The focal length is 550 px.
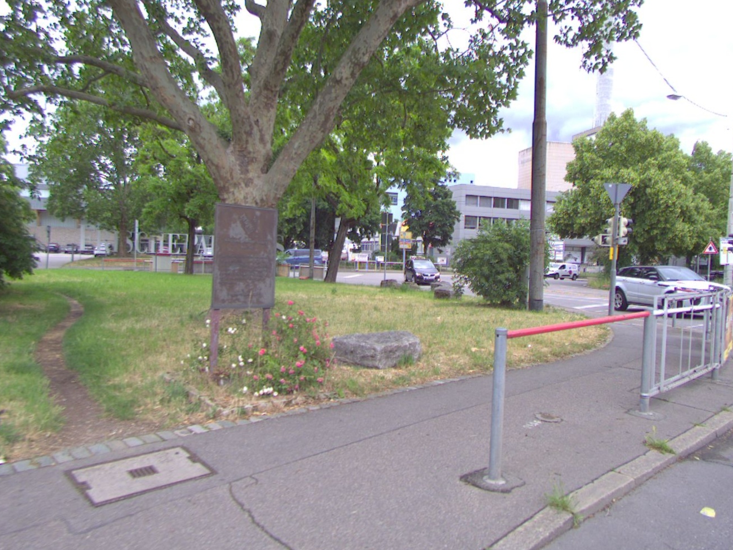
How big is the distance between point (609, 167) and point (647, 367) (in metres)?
39.7

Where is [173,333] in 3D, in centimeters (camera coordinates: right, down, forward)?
(-287, 83, 807)

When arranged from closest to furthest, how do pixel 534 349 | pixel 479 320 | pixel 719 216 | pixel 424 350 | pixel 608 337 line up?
1. pixel 424 350
2. pixel 534 349
3. pixel 608 337
4. pixel 479 320
5. pixel 719 216

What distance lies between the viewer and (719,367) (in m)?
7.93

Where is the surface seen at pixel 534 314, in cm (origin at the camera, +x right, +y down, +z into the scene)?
(392, 89, 1329)

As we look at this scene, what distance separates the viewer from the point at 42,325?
9099mm

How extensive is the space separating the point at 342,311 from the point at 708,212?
40.6m

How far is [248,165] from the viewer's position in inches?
366

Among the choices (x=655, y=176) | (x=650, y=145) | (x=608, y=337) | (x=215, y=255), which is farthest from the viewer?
(x=650, y=145)

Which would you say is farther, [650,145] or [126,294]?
[650,145]

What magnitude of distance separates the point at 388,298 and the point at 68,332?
37.3ft

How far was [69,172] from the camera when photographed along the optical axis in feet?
162

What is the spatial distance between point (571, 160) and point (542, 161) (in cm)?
3575

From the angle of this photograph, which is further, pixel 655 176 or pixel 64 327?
pixel 655 176

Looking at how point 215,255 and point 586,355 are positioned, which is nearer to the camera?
point 215,255

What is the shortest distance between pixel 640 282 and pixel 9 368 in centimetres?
1934

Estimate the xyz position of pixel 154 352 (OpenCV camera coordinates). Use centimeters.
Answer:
(-275, 97, 704)

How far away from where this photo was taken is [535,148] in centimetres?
1512

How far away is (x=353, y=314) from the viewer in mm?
12039

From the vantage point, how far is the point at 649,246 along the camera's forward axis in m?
52.6

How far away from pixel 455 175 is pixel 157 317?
74.3ft

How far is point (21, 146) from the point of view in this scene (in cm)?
1316

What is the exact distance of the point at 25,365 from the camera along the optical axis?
6.18 m
